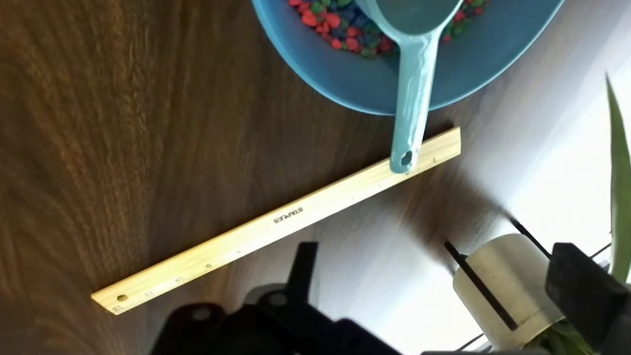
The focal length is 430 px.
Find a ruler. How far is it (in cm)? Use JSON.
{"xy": [285, 218], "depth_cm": 33.8}
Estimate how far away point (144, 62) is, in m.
0.230
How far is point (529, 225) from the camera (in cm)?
50.2
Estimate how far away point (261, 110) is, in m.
0.275
